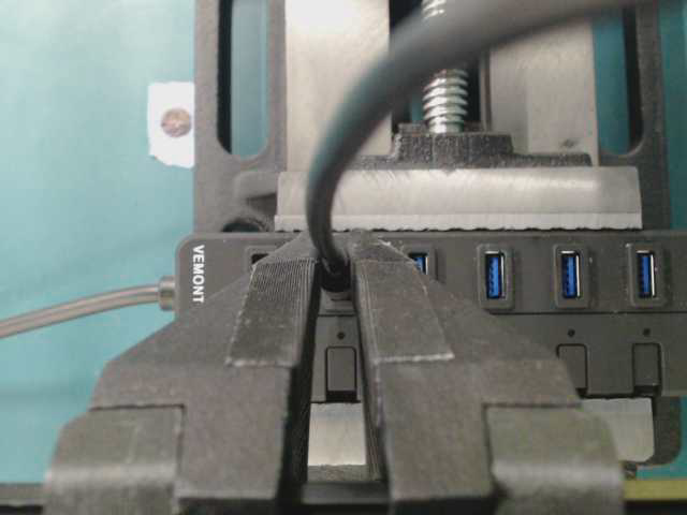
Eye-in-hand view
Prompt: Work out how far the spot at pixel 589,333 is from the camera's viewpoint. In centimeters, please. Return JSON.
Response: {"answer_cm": 18.8}

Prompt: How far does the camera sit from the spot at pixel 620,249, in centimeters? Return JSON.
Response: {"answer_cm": 19.0}

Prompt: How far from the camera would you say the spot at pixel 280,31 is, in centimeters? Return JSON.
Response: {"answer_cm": 23.0}

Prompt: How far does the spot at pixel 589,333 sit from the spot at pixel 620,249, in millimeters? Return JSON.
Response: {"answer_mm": 25}

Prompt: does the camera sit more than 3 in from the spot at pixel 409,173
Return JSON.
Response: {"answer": true}

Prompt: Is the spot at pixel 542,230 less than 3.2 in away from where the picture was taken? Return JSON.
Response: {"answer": false}

